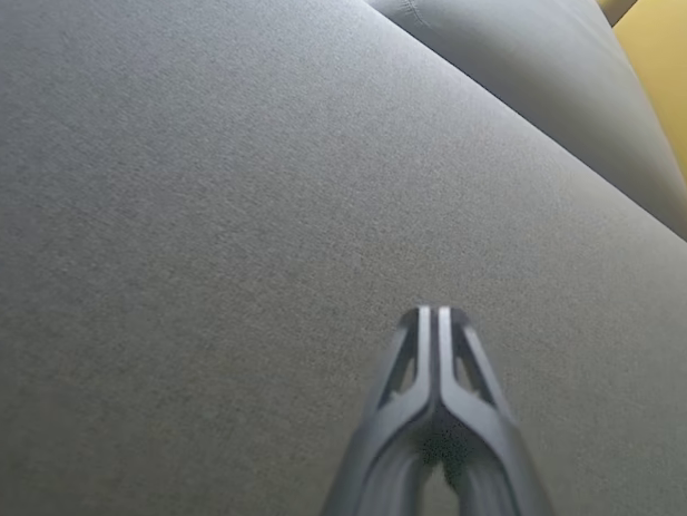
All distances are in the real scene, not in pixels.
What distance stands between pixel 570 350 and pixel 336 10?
0.951ft

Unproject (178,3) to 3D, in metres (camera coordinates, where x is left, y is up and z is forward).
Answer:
(0.084, 0.132, 0.302)

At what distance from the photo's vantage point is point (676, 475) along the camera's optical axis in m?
0.261

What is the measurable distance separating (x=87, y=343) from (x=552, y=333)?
8.47 inches

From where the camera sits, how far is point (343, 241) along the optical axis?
0.805 ft

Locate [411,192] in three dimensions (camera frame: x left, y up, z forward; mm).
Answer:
(-37, 35, 292)

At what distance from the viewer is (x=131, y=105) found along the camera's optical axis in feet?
0.778

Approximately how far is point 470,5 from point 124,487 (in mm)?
684

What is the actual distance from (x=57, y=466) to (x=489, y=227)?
0.234 metres

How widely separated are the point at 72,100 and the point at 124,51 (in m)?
0.044

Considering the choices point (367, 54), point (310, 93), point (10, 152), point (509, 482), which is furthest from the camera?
point (367, 54)

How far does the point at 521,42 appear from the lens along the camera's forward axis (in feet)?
2.236

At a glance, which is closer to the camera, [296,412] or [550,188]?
[296,412]

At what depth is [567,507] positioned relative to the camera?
0.724 feet

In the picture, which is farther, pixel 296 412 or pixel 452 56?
pixel 452 56

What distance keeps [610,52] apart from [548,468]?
38.18 inches

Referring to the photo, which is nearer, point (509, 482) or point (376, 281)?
point (509, 482)

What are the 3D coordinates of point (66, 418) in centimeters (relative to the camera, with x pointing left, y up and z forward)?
(7.7, -4.5, 16.3)

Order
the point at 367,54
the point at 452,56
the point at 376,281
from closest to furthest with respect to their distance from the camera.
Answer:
the point at 376,281
the point at 367,54
the point at 452,56

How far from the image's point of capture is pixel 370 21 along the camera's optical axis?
43.1 centimetres

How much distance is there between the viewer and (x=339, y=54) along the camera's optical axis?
13.81 inches

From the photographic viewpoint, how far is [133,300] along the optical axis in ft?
0.619

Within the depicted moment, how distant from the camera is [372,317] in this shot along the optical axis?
0.230 m
